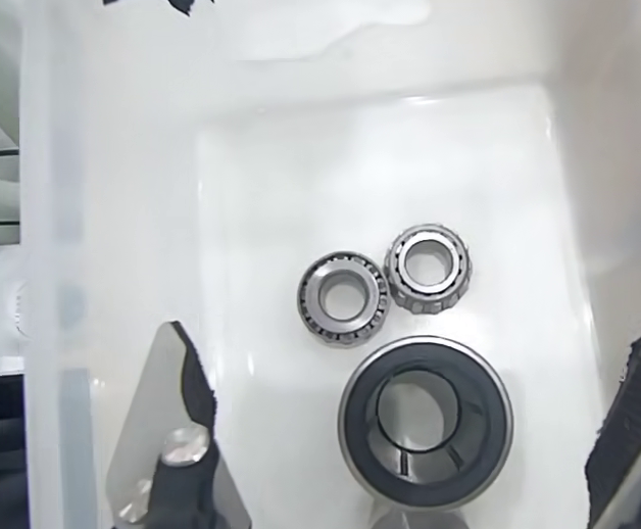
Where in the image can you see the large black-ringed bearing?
(365, 445)

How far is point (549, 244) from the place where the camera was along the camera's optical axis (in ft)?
0.669

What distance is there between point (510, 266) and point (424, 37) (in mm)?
101

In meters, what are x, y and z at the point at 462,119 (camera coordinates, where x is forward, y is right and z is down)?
(0.224, 0.065, -0.068)

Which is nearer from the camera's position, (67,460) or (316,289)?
(67,460)

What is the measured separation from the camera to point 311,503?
19.9cm

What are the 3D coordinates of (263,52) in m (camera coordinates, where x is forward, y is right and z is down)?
(0.205, -0.022, -0.084)

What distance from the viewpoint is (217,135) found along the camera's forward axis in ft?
0.798

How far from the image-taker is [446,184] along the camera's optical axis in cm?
21.9

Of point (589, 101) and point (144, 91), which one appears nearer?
point (589, 101)

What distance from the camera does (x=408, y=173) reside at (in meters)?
0.224

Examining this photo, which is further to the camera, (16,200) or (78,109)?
(16,200)

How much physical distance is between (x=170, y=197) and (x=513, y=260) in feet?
0.513

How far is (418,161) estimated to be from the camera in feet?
0.734

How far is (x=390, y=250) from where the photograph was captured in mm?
202

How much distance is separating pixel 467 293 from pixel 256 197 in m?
0.105

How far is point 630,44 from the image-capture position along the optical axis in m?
0.153

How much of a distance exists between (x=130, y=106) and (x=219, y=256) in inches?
2.69
